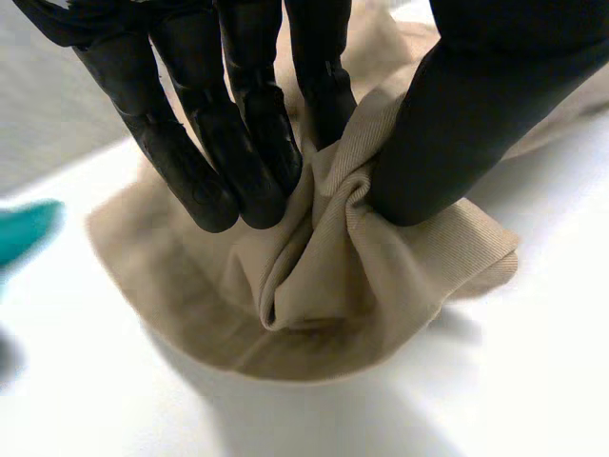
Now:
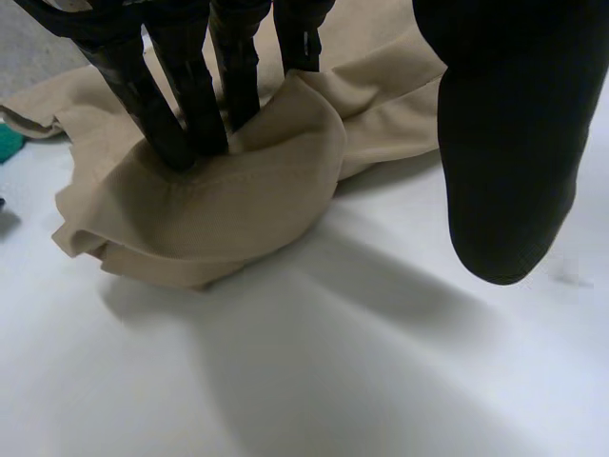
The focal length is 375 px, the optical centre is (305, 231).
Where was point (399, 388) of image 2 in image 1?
out of view
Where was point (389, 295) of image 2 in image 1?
out of view
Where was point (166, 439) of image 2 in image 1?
out of view
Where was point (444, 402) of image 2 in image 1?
out of view
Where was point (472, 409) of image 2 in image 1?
out of view
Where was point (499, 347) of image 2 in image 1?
out of view
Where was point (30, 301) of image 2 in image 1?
out of view
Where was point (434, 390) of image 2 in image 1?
out of view
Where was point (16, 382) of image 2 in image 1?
out of view
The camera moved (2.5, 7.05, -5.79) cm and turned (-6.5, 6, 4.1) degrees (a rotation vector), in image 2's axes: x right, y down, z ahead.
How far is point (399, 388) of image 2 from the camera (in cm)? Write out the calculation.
In image 1: out of view, so can't triangulate
Depth ≈ 11.9 cm
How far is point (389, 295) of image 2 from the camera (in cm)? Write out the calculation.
In image 1: out of view, so can't triangulate
Depth ≈ 14.2 cm
